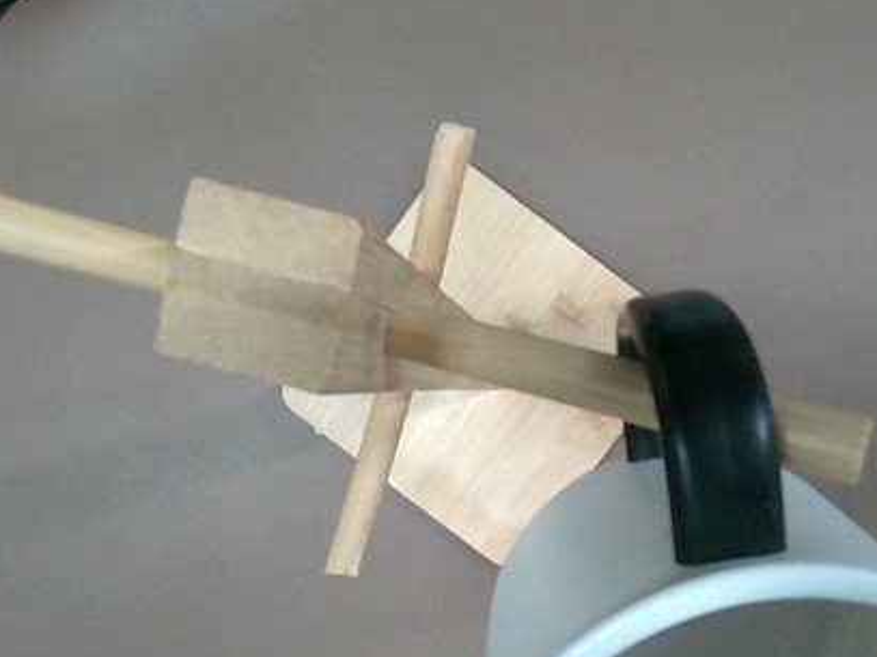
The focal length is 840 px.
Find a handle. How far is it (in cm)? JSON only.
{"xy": [705, 421], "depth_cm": 10.8}
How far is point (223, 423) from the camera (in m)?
0.46
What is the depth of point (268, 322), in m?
0.11
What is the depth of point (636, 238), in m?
0.44
